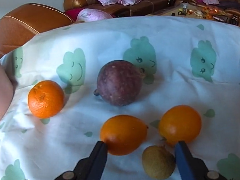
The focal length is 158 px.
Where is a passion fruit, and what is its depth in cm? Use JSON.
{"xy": [119, 83], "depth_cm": 14.7}
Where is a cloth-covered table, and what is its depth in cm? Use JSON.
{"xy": [171, 44], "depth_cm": 20.0}
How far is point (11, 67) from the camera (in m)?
0.204
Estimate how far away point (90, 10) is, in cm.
104.2
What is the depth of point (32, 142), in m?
0.137
